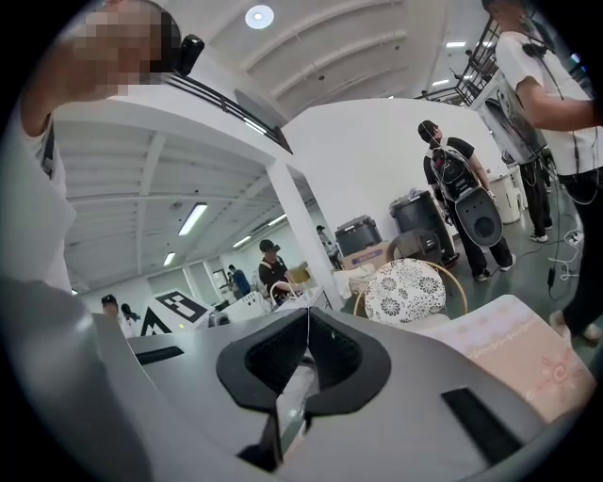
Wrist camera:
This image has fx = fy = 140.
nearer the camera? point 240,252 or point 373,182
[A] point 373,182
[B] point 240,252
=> A
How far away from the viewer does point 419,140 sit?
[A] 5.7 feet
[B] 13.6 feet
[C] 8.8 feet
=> A
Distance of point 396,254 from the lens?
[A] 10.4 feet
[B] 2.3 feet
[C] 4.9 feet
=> C
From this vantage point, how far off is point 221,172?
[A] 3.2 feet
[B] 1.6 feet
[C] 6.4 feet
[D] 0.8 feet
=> C
